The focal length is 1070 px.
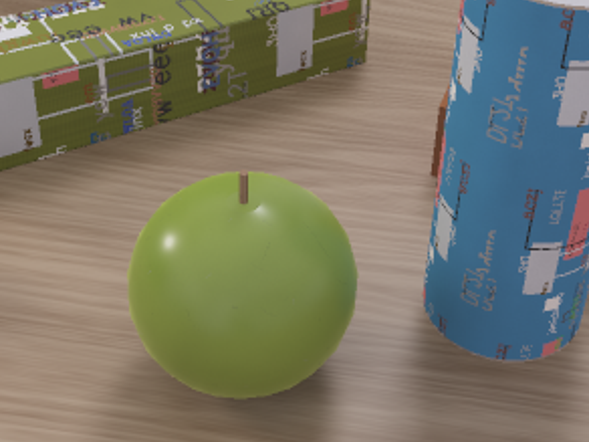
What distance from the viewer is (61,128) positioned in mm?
411

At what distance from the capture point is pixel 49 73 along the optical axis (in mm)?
395

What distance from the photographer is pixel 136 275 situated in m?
0.304

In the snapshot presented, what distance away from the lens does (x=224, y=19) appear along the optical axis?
42.6 centimetres

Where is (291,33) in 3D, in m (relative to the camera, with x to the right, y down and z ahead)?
(-0.001, -0.078, 0.443)

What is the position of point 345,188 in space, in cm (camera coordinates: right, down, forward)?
(2.0, -1.2, 40.6)

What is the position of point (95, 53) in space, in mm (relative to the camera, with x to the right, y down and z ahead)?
(-73, -63, 403)

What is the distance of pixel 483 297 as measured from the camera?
1.049 ft

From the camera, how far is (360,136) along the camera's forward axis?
17.04 inches

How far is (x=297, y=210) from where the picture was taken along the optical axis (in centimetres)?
30.2

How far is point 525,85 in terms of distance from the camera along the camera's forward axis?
271mm

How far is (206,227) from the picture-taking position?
11.60 inches
